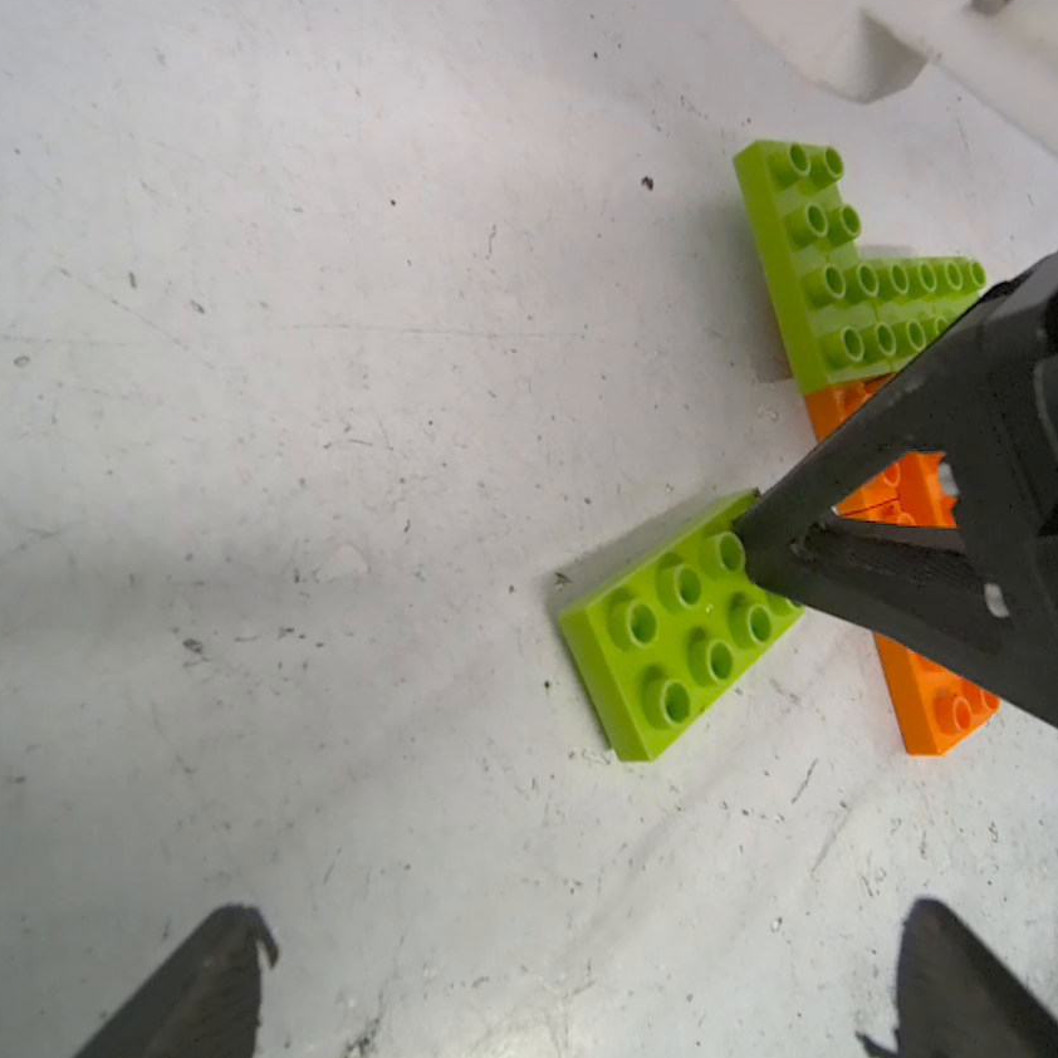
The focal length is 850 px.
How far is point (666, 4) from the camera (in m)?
0.242
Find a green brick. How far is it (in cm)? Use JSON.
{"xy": [675, 628], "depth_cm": 17.7}
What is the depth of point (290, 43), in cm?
16.5
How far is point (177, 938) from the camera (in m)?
0.121
